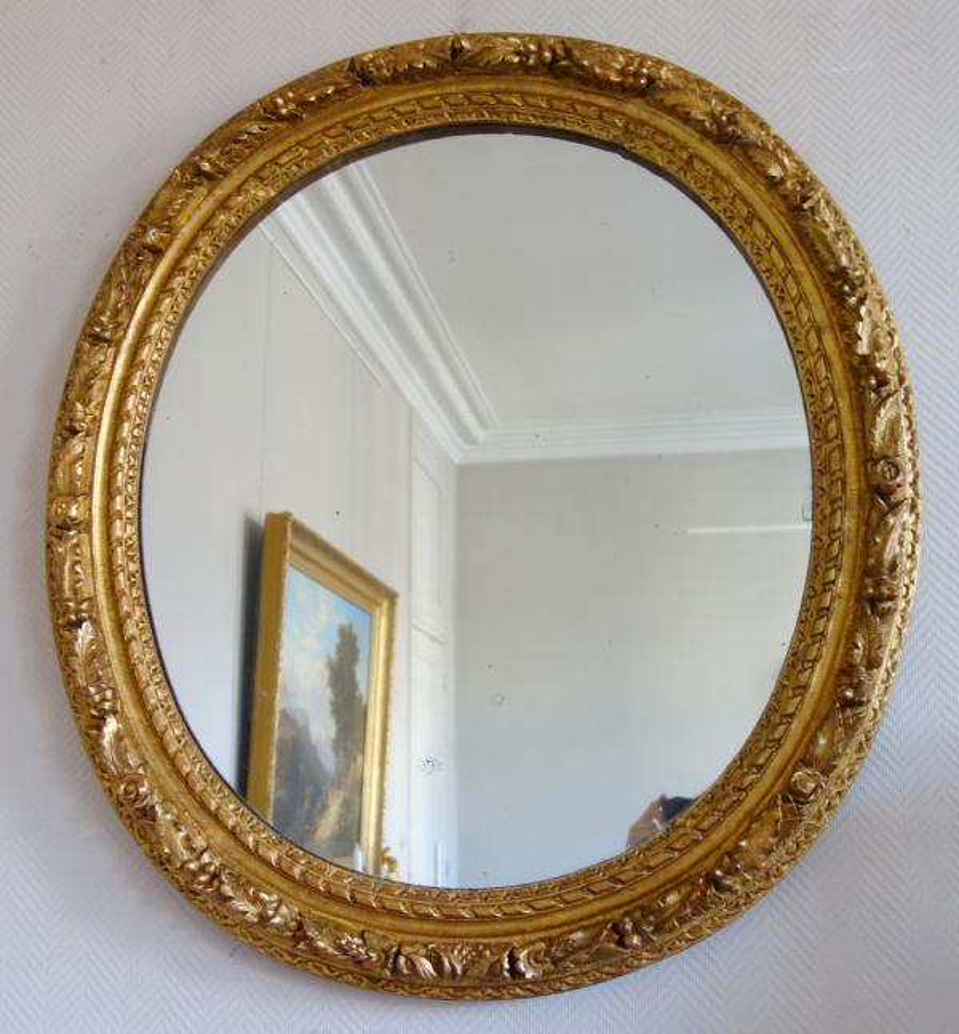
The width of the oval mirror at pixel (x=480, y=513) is 2.3 ft.
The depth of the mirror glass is 4.5 ft.
